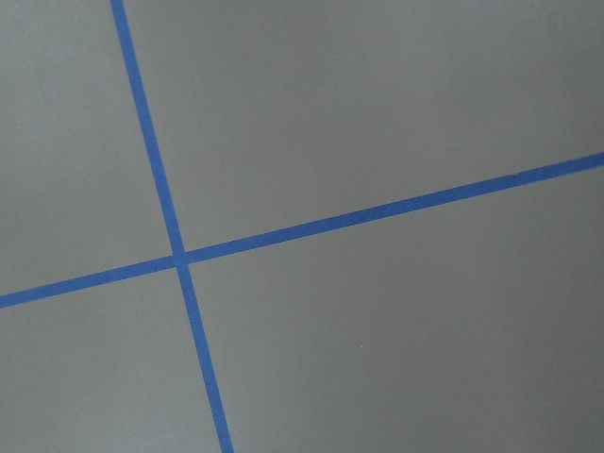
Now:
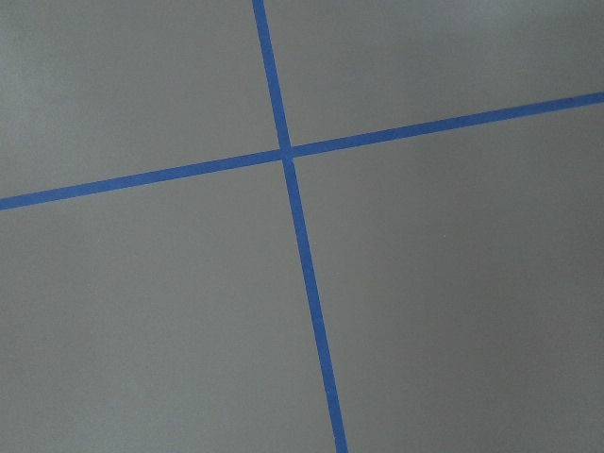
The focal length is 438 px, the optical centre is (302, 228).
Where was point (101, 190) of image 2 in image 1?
out of view
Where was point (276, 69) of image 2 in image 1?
[163, 165]
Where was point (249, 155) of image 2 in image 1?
[141, 263]
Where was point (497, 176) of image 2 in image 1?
[422, 274]
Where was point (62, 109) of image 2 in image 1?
out of view
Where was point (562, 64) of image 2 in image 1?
[501, 134]
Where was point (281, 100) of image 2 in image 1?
[171, 200]
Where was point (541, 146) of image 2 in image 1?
[475, 236]
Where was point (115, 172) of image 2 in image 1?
[7, 287]
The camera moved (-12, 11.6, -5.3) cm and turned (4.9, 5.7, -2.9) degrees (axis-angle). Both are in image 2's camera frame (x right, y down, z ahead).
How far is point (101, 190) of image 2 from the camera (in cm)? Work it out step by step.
Same point in image 1: out of view, so can't triangulate
Estimated depth ≈ 38.7 cm
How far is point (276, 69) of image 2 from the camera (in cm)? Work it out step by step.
Same point in image 1: (163, 165)
Lens distortion: small
Without the rotation = (163, 165) rotated by (-4.9, -5.7, 2.9) degrees = (117, 193)
Parallax in x = 117 - 276 = -159 px
Pixels from centre = 117 - 302 = -185 px
Depth = (focal length * move right - pixels from centre * move ahead) / parallax = (438 * (-12) - (-185) * (-5.3)) / (-159) = (-5256 - 980.5) / (-159) = -6236.5 / (-159) = 39.2 cm
